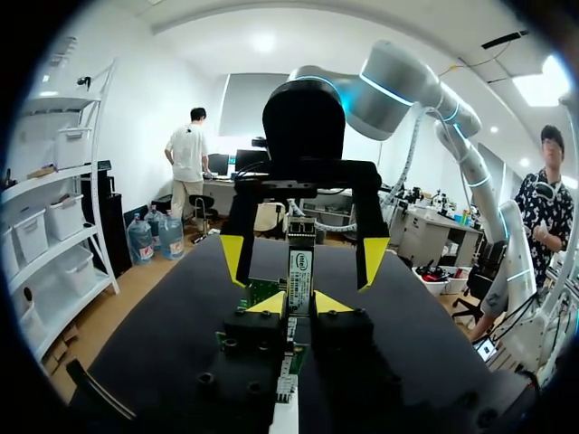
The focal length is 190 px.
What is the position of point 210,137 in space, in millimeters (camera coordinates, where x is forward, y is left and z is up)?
(2792, 1509, 1428)

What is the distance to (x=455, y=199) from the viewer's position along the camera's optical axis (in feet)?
7.789

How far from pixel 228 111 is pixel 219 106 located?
0.748ft

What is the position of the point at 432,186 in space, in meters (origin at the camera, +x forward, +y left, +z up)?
(2.781, -2.429, 0.624)

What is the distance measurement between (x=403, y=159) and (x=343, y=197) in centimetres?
128.0

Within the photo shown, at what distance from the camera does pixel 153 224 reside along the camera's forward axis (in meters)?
1.547

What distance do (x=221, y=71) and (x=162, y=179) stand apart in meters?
2.086

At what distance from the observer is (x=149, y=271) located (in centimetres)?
133.2

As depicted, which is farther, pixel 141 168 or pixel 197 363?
pixel 141 168

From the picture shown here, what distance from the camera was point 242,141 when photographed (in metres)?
2.807

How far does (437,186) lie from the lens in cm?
276.8

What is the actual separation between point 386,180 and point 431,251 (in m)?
1.568

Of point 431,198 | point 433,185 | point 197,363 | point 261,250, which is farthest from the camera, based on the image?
point 433,185

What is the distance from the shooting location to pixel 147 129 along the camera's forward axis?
153.3 centimetres

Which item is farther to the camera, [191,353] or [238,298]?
[238,298]

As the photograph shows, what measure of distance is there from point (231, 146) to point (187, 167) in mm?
1316

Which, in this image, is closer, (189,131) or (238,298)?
(238,298)

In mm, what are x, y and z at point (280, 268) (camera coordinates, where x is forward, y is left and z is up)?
(492, 49, -124)

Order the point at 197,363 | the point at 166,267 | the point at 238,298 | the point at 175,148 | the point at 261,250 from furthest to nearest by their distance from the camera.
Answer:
the point at 175,148 → the point at 166,267 → the point at 261,250 → the point at 238,298 → the point at 197,363

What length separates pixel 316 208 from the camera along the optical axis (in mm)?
2790

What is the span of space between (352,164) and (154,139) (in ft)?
8.528

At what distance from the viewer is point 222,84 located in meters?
2.512

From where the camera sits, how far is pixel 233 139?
2.802 meters
